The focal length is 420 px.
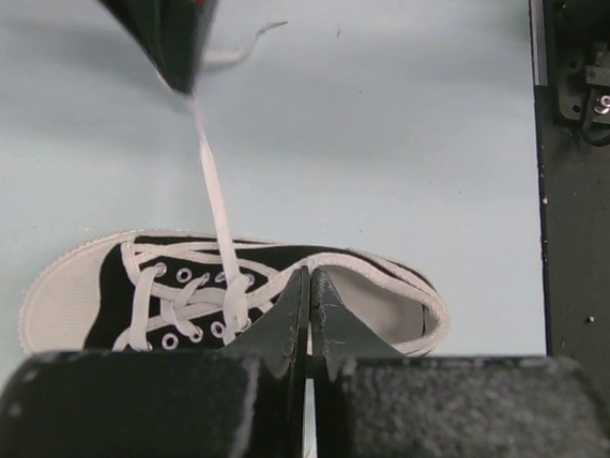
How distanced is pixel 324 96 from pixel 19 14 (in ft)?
0.794

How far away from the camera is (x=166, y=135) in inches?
12.05

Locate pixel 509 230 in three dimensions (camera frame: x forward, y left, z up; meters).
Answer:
(0.305, -0.152, -0.001)

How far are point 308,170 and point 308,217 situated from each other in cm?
3.6

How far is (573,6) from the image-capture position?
12.80 inches

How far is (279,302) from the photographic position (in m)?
0.113

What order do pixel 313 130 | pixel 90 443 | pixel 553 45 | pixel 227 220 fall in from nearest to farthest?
pixel 90 443 < pixel 227 220 < pixel 313 130 < pixel 553 45

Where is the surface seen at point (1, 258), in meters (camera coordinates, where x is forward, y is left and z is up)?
(0.278, 0.200, -0.019)

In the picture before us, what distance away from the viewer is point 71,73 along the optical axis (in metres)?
0.314

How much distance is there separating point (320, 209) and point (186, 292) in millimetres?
116

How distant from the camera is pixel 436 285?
0.291 metres

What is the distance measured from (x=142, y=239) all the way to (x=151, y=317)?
5.0 cm

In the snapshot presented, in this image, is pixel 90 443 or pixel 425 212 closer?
pixel 90 443

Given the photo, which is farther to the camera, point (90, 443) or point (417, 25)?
point (417, 25)

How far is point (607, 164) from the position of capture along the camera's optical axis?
31.9cm

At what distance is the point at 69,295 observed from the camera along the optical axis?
0.238 m

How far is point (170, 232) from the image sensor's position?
0.256 m

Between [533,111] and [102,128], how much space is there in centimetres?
33.3

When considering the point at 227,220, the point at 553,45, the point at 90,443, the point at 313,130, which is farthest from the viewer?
the point at 553,45

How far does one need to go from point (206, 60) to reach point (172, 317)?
0.674ft

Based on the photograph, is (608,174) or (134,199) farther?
(608,174)

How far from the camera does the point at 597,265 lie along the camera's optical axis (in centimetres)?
29.9

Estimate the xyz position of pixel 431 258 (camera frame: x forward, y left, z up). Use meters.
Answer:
(0.296, -0.090, -0.021)
